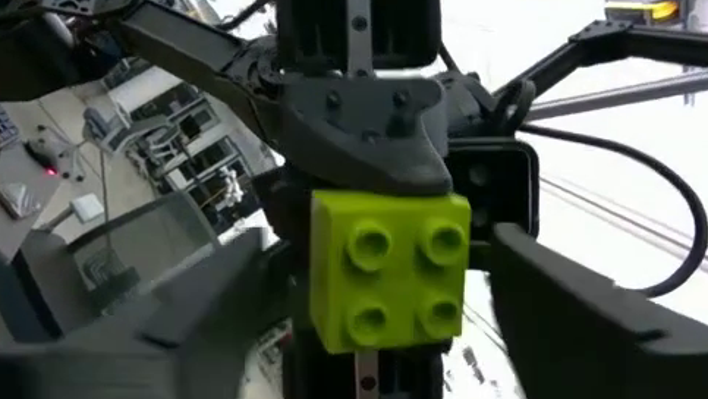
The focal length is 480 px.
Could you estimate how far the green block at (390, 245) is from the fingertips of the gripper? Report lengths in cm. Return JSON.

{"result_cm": 1.3}

